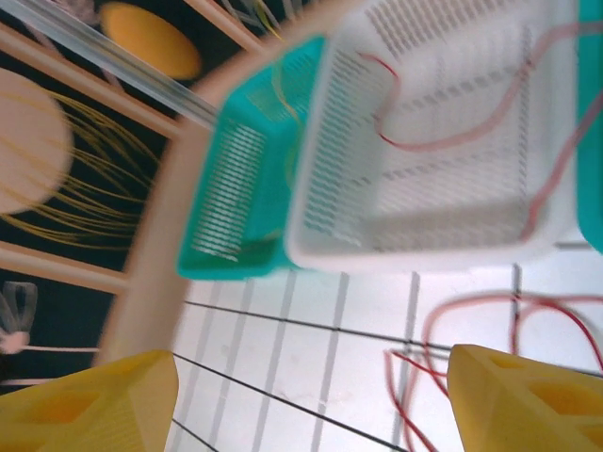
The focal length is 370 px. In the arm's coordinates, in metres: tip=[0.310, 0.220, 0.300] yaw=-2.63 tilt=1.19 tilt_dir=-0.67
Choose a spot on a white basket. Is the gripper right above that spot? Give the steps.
White basket: at (378, 207)
Spot straight below the gripper: (585, 428)
Offset right in the picture ≈ -0.129 m
Offset up in the picture ≈ 0.254 m
Picture right, in the arm's axes = (cos(yaw), sin(yaw)) = (cos(-2.63), sin(-2.63)) = (-0.872, -0.490)
Picture up, in the arm's axes = (-sin(yaw), cos(yaw)) = (0.490, -0.872)
Move = offset right · picture right + offset up · picture up = -0.129 · (-0.872, -0.490) + 0.254 · (0.490, -0.872) = (0.237, -0.158) m
Goal = tip + move = (0.310, 0.220) + (0.237, -0.158) = (0.547, 0.062) m
Distance to move = √(0.237² + (-0.158)²) = 0.285 m
Lined up (within 0.02 m)? 0.285 ≥ 0.02, so no
